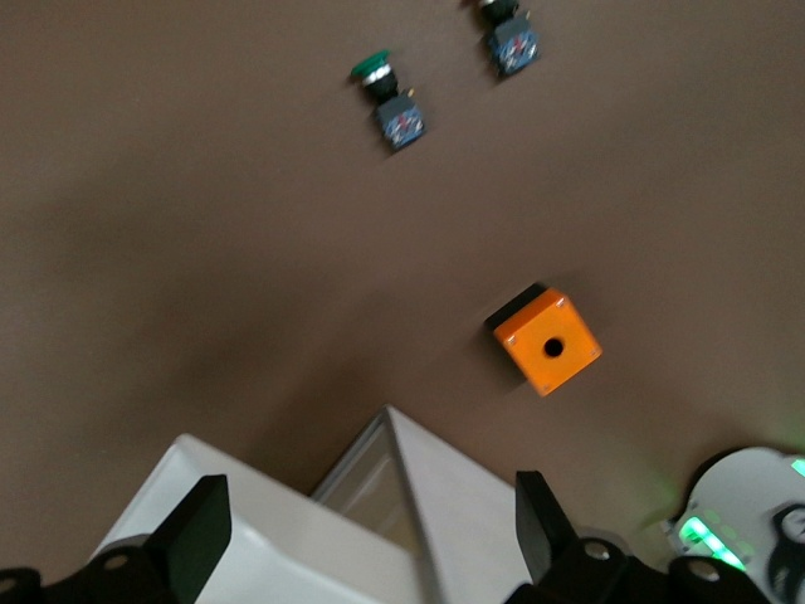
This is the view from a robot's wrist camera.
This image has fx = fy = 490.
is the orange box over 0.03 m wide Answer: Yes
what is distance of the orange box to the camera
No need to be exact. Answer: About 0.47 m
